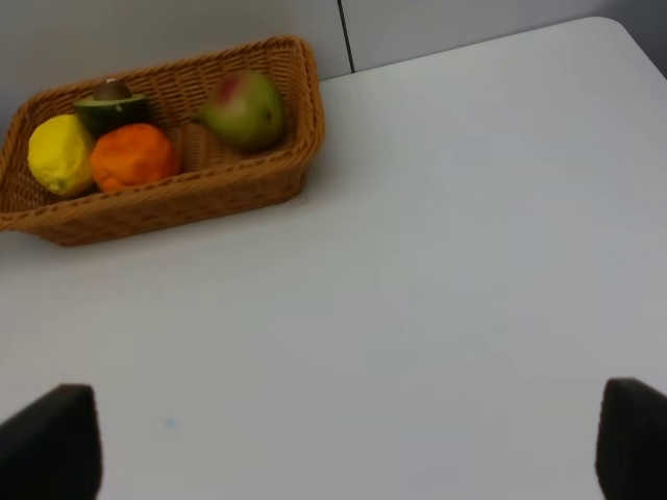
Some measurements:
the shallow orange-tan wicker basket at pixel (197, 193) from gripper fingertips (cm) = 40.7
